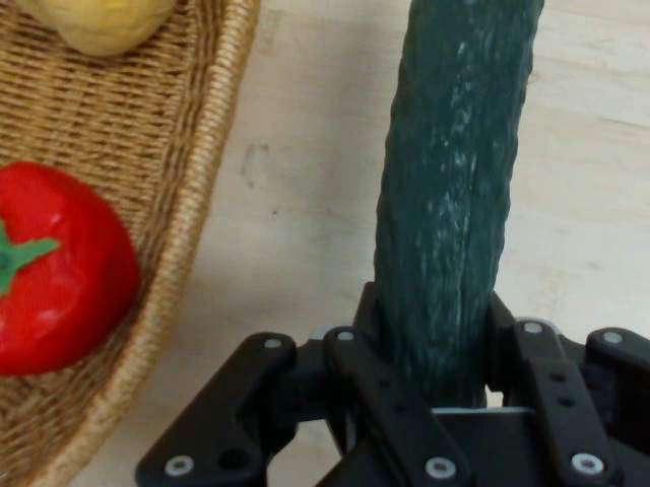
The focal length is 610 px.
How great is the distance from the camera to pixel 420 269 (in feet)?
0.515

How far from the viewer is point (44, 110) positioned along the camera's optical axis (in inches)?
11.62

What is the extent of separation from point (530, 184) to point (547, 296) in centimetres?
5.0

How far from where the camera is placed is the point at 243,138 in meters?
0.283

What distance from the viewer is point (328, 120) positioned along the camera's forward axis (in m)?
0.284

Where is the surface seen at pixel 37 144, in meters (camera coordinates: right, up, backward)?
(-0.136, 0.046, -0.292)

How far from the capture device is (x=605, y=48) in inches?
11.00

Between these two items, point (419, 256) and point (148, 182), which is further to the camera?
point (148, 182)

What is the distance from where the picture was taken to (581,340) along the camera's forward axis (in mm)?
254

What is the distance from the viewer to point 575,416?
105 mm

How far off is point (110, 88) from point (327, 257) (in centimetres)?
13.1

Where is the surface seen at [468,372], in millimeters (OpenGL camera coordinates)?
(37, -34, -159)

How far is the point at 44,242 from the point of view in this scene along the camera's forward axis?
20.9 centimetres

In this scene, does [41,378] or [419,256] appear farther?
[41,378]

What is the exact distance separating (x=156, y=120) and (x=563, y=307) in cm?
19.7

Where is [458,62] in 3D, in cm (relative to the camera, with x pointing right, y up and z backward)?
(3.3, 4.5, -15.3)

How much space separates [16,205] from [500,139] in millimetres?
159

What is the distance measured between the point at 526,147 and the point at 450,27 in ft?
0.437

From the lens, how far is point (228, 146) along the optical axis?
0.283m

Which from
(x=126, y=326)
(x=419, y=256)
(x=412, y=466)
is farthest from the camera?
(x=126, y=326)

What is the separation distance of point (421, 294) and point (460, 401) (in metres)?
0.029

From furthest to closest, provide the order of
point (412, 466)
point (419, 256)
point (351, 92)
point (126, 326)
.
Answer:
point (351, 92) > point (126, 326) > point (419, 256) > point (412, 466)
